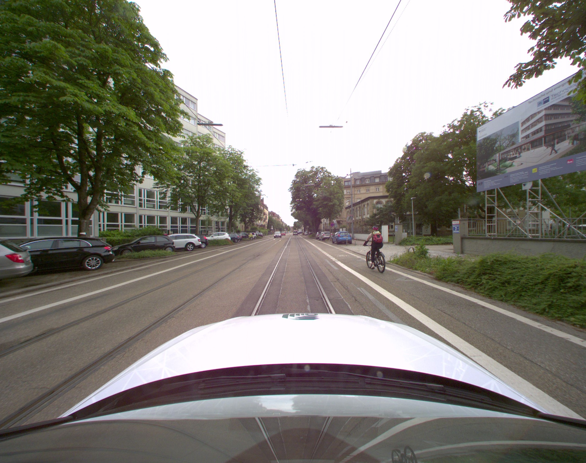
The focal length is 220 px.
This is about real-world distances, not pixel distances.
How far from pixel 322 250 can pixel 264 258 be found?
6359 millimetres

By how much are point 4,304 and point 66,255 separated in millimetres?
4533

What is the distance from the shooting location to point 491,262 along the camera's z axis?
5.80 meters

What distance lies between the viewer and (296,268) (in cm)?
900

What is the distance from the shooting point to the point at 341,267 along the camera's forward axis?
9.12 m

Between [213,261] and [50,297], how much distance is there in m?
6.22

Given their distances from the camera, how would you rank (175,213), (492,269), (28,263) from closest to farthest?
(492,269) → (28,263) → (175,213)

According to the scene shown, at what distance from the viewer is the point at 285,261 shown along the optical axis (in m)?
10.9

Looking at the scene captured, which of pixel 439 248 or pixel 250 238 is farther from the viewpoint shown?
pixel 250 238

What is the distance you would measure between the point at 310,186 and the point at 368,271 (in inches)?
1568

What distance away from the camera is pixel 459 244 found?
12.6 m

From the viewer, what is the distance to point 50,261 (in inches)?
332

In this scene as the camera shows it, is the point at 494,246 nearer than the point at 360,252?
Yes

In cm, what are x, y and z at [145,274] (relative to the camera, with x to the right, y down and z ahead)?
(-590, 169, 853)

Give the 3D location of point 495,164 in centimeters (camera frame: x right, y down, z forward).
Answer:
(993, -325, 1096)

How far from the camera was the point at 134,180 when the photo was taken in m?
14.5

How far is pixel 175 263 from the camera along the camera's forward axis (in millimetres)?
11377

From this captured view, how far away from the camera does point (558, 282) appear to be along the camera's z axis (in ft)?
13.9

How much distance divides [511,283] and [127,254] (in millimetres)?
18414

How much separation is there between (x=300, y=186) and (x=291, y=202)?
8973 millimetres

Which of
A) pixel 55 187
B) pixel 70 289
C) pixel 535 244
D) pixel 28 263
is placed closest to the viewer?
pixel 70 289

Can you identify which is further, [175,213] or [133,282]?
[175,213]

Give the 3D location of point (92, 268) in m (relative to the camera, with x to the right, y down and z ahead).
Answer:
(-8.70, 1.61, 9.31)
